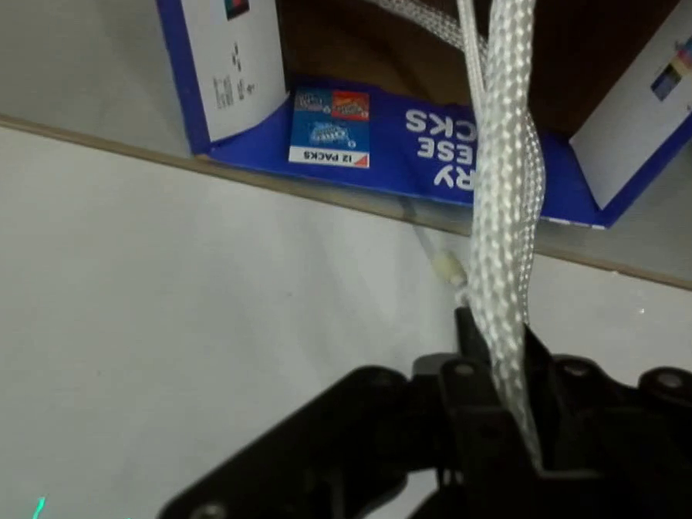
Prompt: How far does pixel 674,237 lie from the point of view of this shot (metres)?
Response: 0.38

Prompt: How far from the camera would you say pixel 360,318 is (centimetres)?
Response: 29

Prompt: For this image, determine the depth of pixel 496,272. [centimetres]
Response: 15

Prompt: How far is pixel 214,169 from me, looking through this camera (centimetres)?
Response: 32

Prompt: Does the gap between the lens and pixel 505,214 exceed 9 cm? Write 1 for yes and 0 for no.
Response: 1

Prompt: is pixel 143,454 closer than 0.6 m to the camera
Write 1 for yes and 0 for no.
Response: 1

